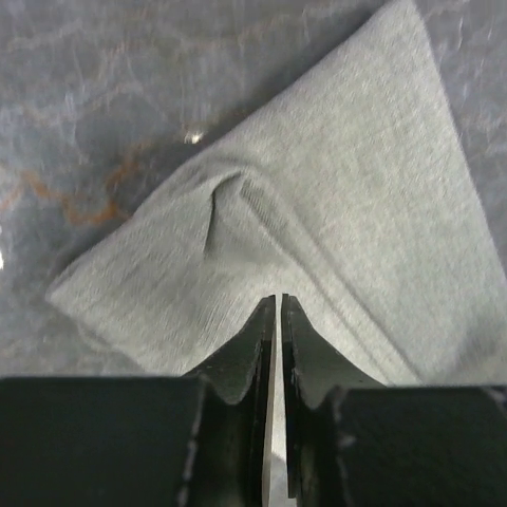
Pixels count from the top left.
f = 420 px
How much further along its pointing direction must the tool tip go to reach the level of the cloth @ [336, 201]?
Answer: 0.054m
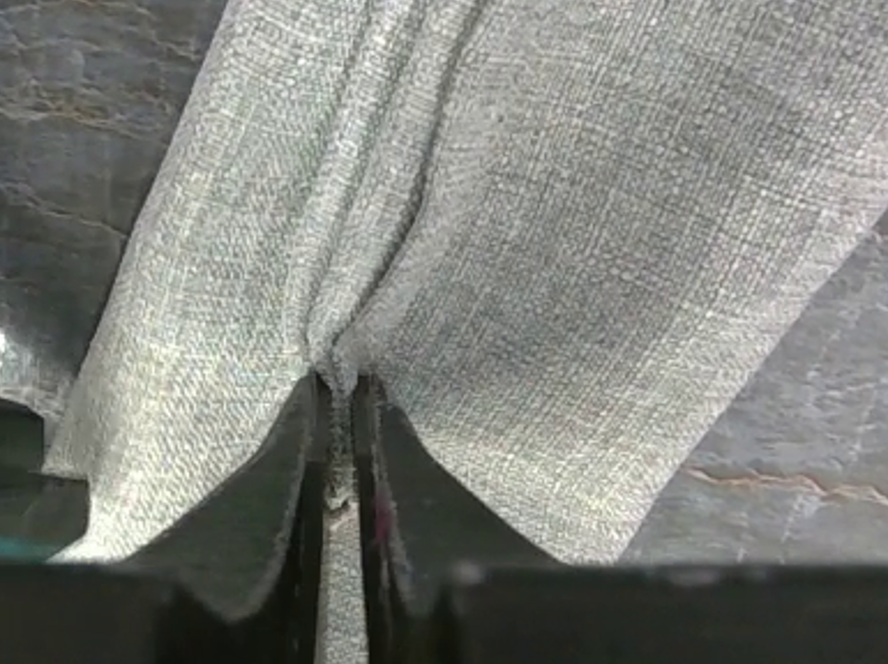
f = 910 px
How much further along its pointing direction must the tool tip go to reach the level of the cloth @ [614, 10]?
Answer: 0.026m
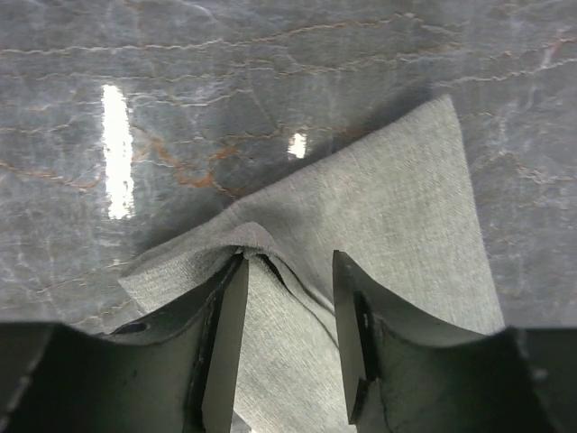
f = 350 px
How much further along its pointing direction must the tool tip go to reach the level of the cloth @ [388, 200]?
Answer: 0.036m
